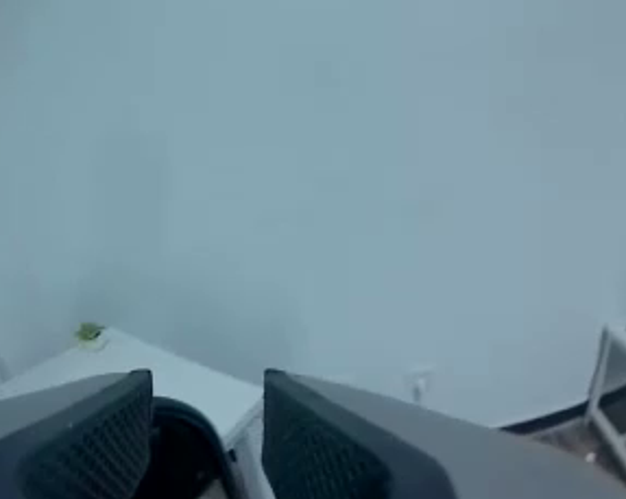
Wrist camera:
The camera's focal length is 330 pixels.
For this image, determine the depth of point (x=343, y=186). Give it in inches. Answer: About 35.3 in.
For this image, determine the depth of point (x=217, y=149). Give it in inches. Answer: About 33.7 in.
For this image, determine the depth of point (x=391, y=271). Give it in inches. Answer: About 38.4 in.
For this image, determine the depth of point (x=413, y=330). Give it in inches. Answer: About 40.8 in.
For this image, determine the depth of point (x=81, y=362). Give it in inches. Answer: About 26.7 in.
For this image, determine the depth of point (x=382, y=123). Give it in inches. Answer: About 33.2 in.
